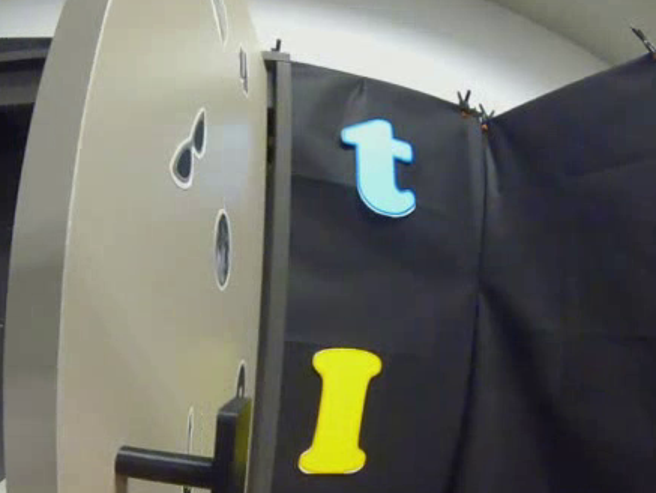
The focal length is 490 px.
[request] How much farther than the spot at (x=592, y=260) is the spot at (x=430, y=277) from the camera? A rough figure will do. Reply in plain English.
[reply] From the viewpoint, the spot at (x=430, y=277) is farther than the spot at (x=592, y=260) by approximately 0.23 m.
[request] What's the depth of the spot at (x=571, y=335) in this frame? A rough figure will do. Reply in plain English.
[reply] The depth at the spot at (x=571, y=335) is 0.95 m.
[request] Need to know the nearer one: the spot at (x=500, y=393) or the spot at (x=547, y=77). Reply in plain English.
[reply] Of the spot at (x=500, y=393) and the spot at (x=547, y=77), the camera is closer to the spot at (x=500, y=393).
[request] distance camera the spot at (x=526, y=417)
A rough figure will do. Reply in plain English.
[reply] The spot at (x=526, y=417) appears at a camera distance of 1.01 m.
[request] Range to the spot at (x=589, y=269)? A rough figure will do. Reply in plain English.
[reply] The spot at (x=589, y=269) appears at a camera distance of 0.96 m.
